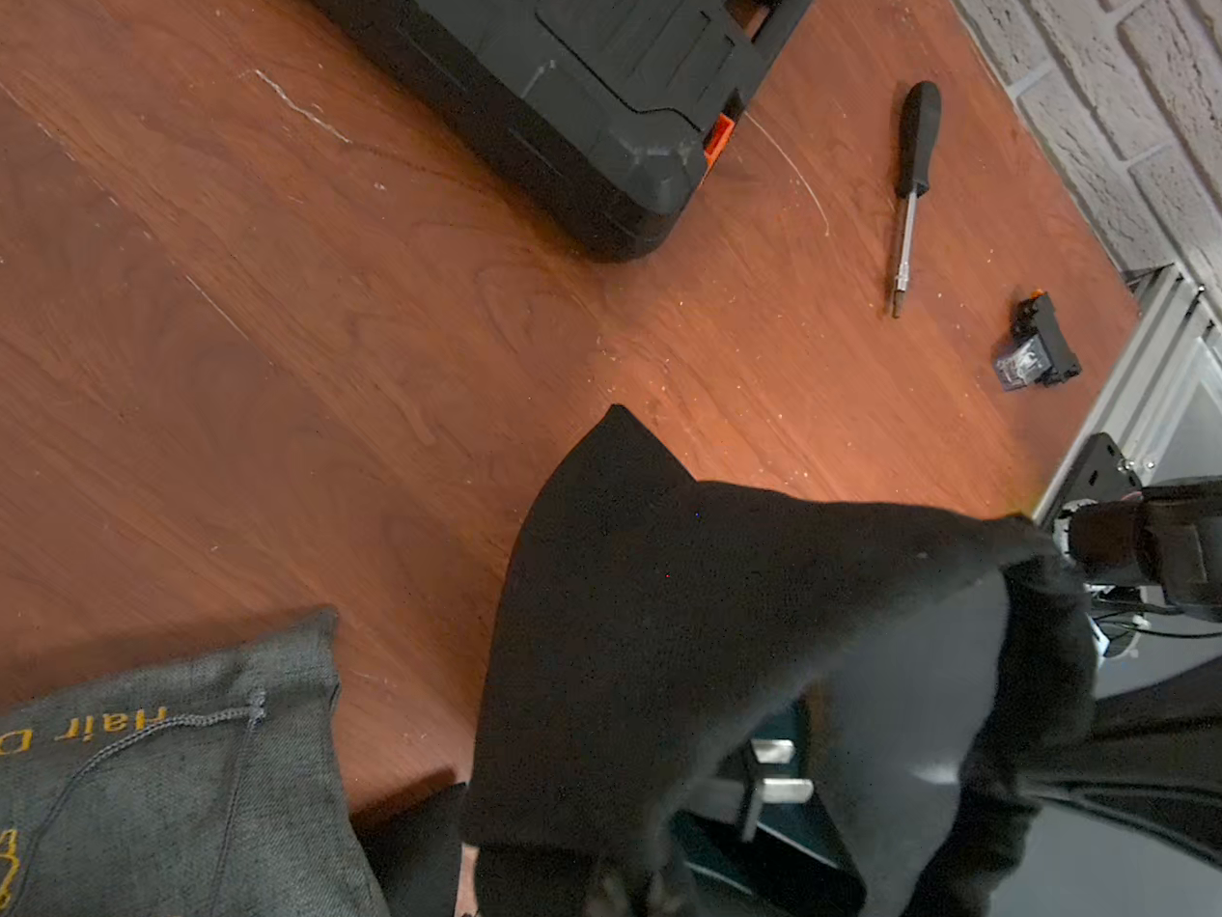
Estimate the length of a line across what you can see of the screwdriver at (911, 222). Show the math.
Actual span ≈ 16.2 cm
Edge pixels: (904, 302), (924, 81)
Span in the image = √((924 - 904)² + (302 - 81)²) = 222 px
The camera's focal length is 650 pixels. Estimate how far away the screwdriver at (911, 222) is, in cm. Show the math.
Depth = focal length · actual span / span in the image = 650 · 16.2 / 222 = 47.4 cm
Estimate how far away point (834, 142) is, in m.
0.477
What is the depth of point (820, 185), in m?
0.471
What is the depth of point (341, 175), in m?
0.345
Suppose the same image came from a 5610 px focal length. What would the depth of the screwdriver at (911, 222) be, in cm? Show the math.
Depth = focal length · actual span / span in the image = 5610 · 16.2 / 222 = 409.4 cm
